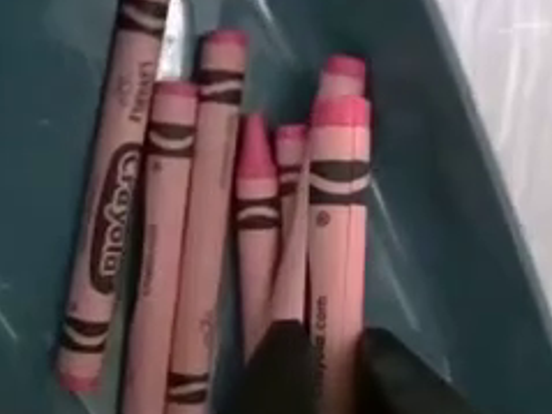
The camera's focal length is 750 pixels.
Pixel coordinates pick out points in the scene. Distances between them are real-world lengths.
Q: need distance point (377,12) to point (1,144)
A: 8.0 centimeters
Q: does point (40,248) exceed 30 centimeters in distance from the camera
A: no
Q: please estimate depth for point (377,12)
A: 15.6 centimeters
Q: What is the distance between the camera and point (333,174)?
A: 10.6 centimeters
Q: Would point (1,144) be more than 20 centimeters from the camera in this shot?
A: no
